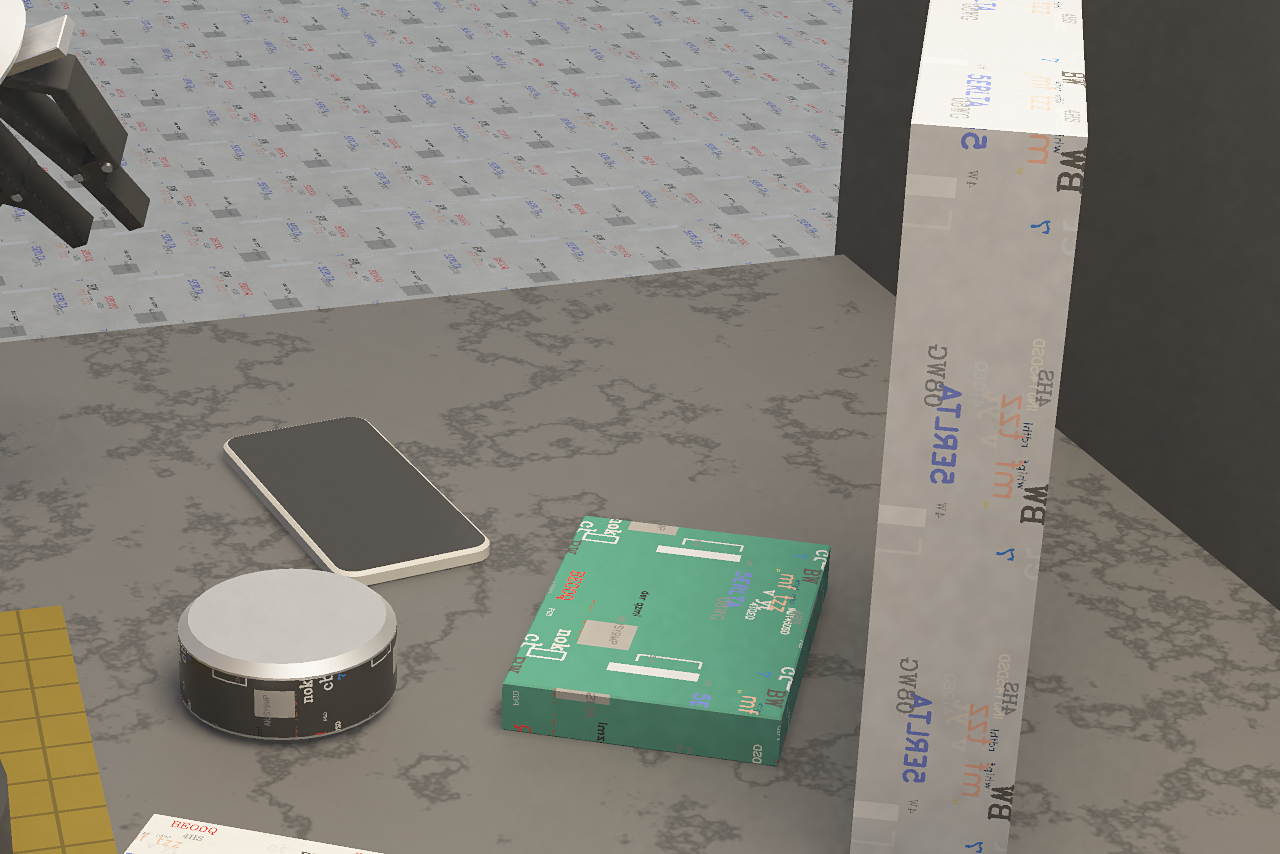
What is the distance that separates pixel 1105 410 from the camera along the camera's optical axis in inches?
48.74

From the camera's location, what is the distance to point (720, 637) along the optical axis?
3.396 feet

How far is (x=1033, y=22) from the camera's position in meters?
0.913

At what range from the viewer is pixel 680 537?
1.114 m

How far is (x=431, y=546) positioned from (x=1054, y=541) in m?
0.282

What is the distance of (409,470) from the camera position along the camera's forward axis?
1.195 meters

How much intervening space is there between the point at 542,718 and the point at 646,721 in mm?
41

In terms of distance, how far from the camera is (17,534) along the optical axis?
3.743 feet

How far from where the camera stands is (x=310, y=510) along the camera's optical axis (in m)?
1.155

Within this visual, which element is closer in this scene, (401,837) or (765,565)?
(401,837)

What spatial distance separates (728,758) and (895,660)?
0.130 meters

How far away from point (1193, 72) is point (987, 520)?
1.170ft

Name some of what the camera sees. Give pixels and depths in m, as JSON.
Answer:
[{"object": "can", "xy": [287, 655], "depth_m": 0.983}]

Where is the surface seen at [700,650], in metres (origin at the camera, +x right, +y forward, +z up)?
(0.024, 1.025, -0.088)

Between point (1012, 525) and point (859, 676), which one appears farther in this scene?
point (859, 676)

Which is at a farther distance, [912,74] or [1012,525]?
[912,74]

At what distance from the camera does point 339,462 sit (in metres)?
1.200

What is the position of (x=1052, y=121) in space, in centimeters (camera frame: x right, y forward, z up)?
(12.9, 80.9, 9.5)
